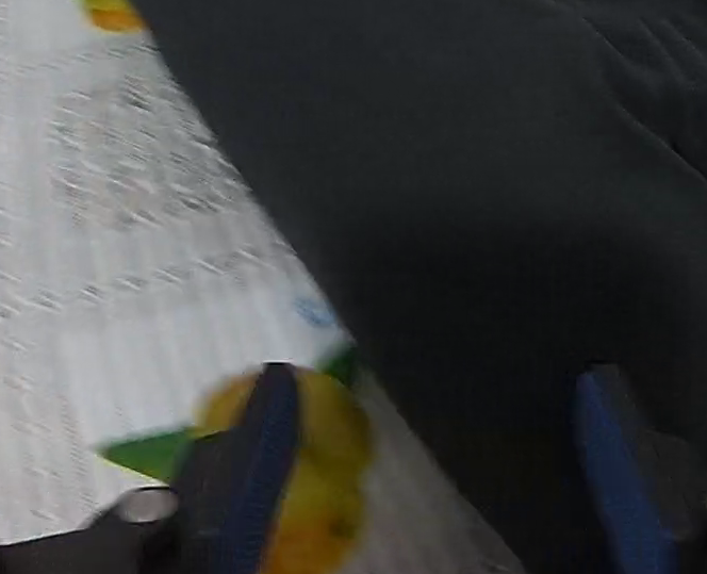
Determine whether the spot at pixel (323, 547) is positioned at a distance of less than 11 cm from the camera.
(1) No
(2) Yes
1
the spot at pixel (436, 344) further from lens than the spot at pixel (92, 542)
(1) No
(2) Yes
2
Judge whether the spot at pixel (309, 396) lies more than 30 cm away from the camera.
(1) Yes
(2) No
2
